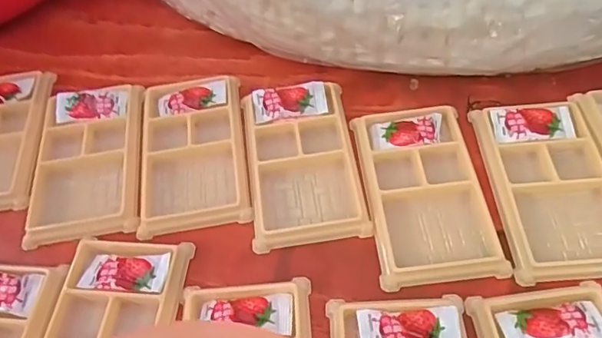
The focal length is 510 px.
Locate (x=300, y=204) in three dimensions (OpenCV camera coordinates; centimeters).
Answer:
(0.0, 2.5, 35.8)

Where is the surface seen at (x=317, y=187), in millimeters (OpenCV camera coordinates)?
(12, 13, 365)

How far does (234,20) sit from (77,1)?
19.1 cm

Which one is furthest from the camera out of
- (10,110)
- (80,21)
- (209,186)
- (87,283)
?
(80,21)

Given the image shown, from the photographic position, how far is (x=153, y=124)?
0.397m

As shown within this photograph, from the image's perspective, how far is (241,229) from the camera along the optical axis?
0.350m

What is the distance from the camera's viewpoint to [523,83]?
40.2cm

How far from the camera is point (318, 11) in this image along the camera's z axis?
1.196 ft

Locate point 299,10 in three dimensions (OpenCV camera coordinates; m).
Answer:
(-0.001, -0.115, 0.370)

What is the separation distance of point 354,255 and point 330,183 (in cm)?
5.7

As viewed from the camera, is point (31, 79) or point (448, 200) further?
point (31, 79)

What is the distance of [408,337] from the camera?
0.287 meters

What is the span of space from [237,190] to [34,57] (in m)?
0.240

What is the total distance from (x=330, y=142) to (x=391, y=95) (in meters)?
0.067

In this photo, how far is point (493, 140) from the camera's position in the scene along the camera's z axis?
0.362m

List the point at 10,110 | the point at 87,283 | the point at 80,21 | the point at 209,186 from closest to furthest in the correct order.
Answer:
the point at 87,283 → the point at 209,186 → the point at 10,110 → the point at 80,21

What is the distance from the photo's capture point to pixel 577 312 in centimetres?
29.1

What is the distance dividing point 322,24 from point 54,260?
252mm

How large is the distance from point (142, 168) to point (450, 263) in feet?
0.742

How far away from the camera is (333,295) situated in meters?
0.322

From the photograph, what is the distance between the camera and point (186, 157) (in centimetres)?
38.2

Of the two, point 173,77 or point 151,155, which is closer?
point 151,155

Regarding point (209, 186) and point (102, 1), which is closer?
point (209, 186)
